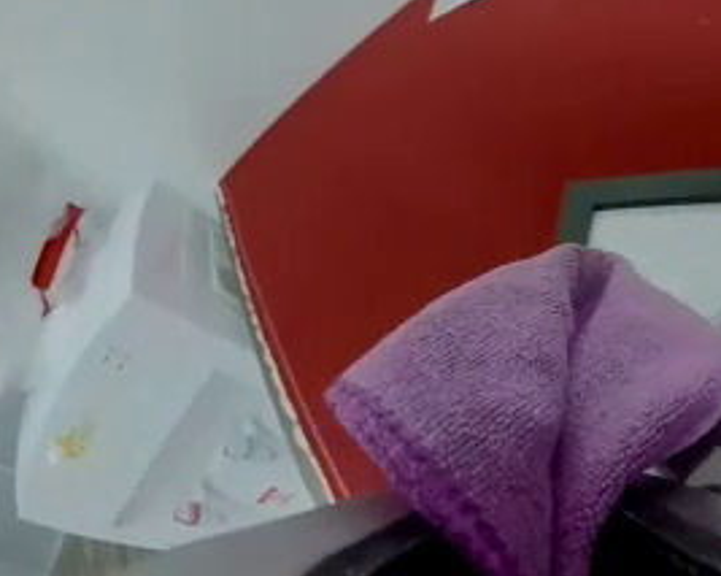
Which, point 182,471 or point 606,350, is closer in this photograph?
point 606,350

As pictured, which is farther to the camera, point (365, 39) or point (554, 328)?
point (365, 39)

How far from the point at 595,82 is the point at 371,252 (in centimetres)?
17.9

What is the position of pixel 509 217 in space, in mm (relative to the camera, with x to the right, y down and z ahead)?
(74, -37, 198)

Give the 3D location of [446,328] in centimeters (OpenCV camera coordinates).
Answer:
(2.0, 1.0, 9.6)

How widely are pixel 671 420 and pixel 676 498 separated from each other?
0.062 feet

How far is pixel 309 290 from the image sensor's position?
0.294 metres

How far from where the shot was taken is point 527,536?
0.067m

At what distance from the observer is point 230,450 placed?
0.422 meters

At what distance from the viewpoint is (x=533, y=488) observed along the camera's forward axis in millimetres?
71

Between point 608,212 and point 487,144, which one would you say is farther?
point 487,144

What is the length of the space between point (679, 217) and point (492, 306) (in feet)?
0.314

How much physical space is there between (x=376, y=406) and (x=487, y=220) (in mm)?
154

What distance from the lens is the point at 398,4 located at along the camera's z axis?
21.93 inches

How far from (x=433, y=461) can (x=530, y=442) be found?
2.1 centimetres

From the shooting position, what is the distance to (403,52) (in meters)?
0.434

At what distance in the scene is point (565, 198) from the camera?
162 mm

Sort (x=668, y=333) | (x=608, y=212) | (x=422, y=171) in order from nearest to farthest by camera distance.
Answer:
(x=668, y=333)
(x=608, y=212)
(x=422, y=171)

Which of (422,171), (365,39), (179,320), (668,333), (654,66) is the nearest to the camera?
(668,333)

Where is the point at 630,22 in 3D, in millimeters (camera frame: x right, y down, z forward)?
(174, -195, 212)

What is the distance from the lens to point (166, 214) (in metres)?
0.488

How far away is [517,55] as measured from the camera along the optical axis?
0.918 ft

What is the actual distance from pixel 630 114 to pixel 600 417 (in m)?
0.178
